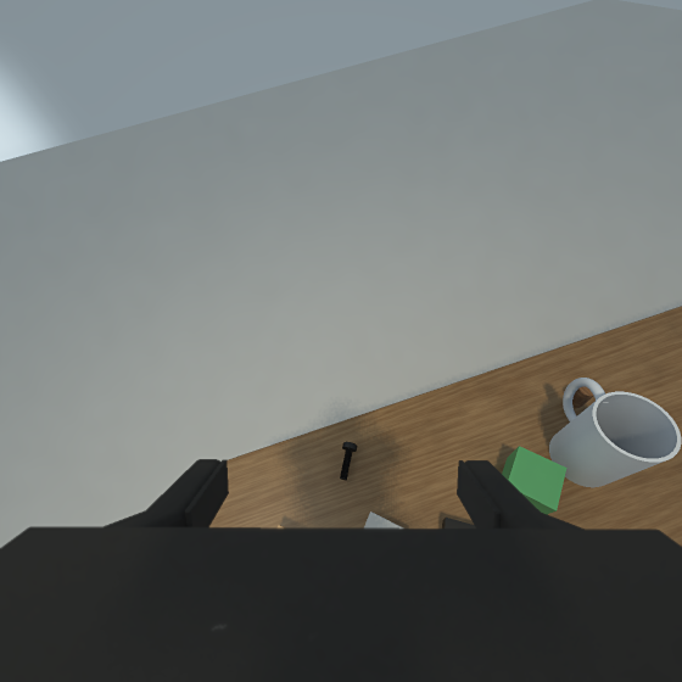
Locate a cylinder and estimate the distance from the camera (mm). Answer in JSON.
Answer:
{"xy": [581, 397], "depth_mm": 396}

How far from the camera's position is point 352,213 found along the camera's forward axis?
1970 mm

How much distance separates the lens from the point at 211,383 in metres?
1.385

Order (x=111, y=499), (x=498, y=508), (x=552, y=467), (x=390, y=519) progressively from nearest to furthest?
(x=498, y=508) → (x=552, y=467) → (x=390, y=519) → (x=111, y=499)

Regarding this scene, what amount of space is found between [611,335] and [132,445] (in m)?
1.526

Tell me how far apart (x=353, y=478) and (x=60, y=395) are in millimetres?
1683

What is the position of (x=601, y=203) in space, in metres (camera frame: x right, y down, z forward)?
(1.394, -0.734, 1.705)

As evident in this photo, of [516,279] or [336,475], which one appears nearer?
[336,475]

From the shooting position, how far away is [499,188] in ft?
6.272

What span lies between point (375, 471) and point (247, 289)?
4.838ft

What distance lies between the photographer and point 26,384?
153.0 centimetres

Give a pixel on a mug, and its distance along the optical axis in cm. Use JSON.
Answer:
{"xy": [621, 426], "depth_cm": 34.8}

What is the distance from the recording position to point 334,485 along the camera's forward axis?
40.3 centimetres

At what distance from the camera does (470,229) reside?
1.732 meters

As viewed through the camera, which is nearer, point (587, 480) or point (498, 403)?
point (587, 480)

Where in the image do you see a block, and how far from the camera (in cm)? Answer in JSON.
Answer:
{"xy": [536, 479], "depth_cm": 33.4}

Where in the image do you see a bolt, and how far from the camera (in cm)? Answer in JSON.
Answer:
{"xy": [347, 458], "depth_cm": 40.6}

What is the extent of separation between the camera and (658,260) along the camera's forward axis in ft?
4.708

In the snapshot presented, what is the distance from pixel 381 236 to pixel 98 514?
176.0cm

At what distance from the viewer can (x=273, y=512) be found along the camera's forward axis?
0.395m

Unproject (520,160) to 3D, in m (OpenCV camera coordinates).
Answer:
(1.161, -1.168, 2.055)
